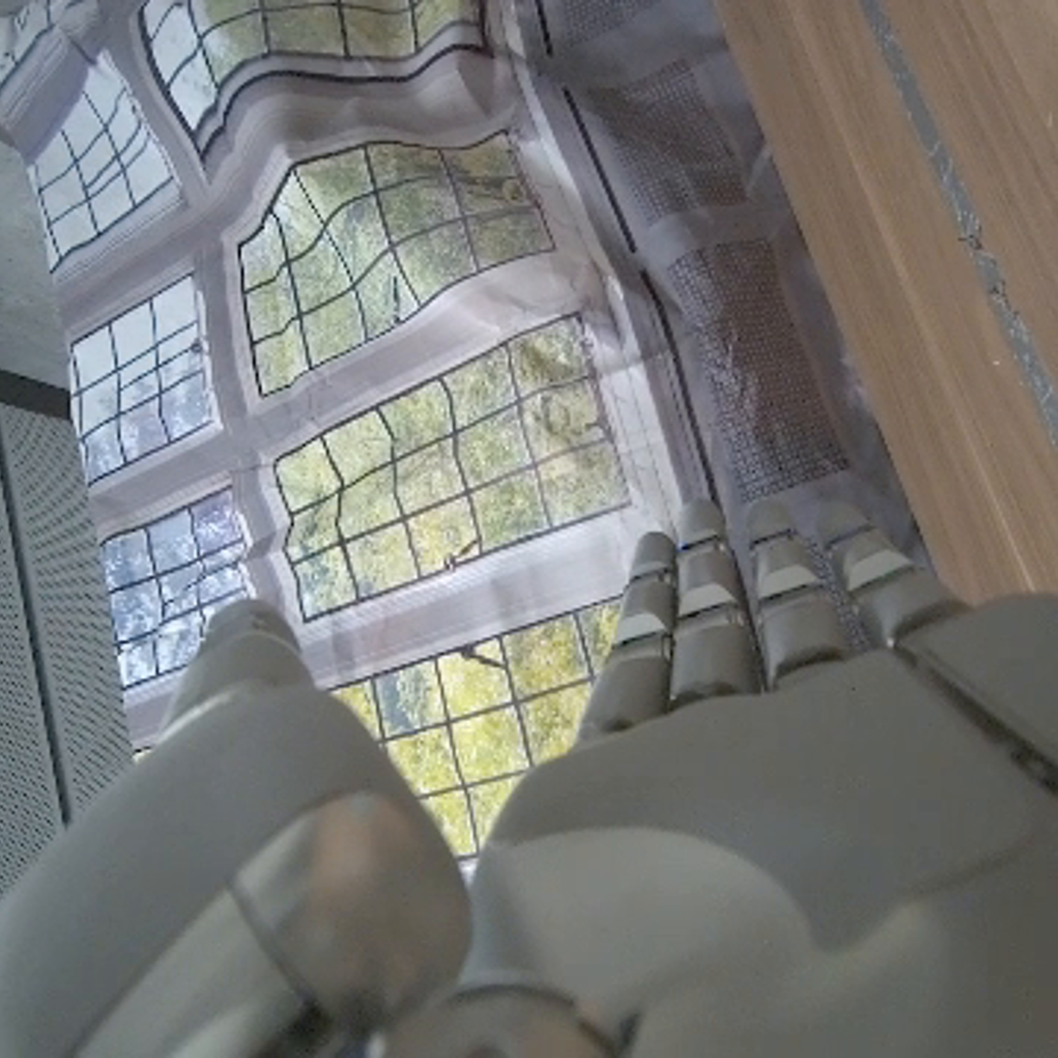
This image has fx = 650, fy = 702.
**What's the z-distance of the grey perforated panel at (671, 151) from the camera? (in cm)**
~60.1 cm

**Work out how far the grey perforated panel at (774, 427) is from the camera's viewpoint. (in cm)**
~54.5 cm

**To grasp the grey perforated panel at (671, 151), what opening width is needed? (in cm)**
~10.1 cm

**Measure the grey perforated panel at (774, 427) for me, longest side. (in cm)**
~20.2 cm

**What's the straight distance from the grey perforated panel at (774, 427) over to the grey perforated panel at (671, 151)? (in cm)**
~26.1 cm

